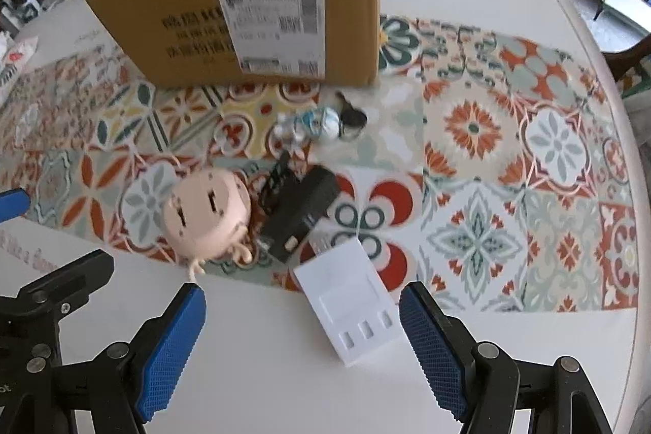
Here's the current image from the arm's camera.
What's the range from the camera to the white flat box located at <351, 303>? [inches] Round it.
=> 7 in
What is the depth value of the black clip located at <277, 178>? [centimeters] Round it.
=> 23 cm
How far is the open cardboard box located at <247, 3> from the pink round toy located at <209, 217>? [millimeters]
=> 147 mm
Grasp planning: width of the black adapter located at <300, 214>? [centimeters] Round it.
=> 3 cm
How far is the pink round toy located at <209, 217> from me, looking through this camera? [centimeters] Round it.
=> 20 cm
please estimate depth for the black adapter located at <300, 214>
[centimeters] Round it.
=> 20 cm
